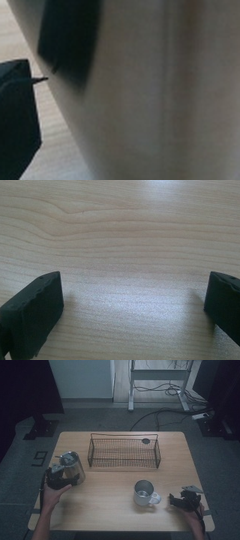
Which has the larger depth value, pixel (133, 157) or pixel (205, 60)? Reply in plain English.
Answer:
It would be pixel (133, 157).
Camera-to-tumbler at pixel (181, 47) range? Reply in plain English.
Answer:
2.6 inches or so.
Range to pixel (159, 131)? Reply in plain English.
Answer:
3.7 inches, roughly.
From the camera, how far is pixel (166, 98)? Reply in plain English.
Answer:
Roughly 3.1 inches from the viewpoint.
